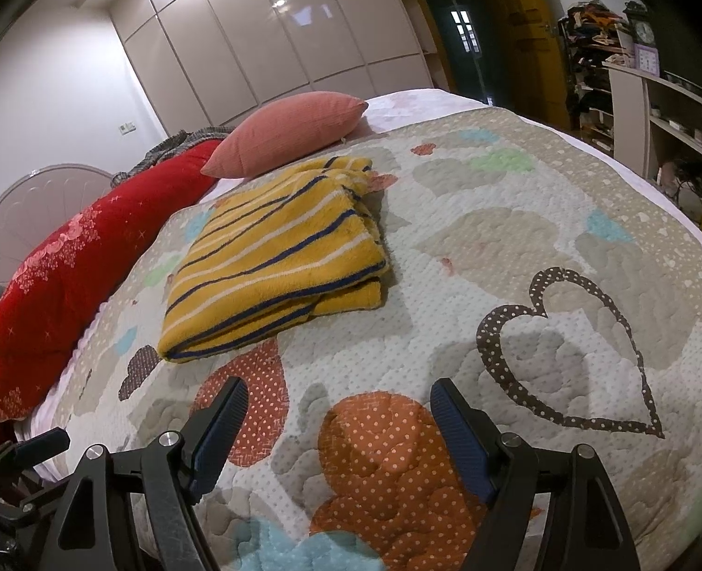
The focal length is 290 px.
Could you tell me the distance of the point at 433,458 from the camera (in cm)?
10.7

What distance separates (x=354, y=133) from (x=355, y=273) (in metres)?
0.626

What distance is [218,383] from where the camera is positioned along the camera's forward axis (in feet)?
0.601

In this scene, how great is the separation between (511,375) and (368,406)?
0.076 metres

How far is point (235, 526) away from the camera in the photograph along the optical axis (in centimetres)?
10.3

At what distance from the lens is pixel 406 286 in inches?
7.73

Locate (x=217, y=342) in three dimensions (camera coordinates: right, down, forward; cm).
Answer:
(-10.2, 4.2, 19.8)

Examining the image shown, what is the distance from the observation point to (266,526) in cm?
10.1

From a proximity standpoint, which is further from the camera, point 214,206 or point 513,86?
point 513,86

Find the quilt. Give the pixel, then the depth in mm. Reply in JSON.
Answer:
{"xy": [507, 242], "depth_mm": 193}

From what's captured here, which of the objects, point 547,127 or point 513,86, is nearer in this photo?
point 547,127

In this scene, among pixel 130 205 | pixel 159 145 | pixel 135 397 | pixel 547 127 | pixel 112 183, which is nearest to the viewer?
pixel 135 397

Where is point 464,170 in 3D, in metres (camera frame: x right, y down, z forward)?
(0.137, -0.139, 0.305)

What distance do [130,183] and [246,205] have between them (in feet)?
2.024

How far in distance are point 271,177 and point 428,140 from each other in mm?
312

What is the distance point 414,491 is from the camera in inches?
3.86

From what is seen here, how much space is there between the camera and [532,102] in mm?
1922

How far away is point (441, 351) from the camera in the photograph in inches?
5.86
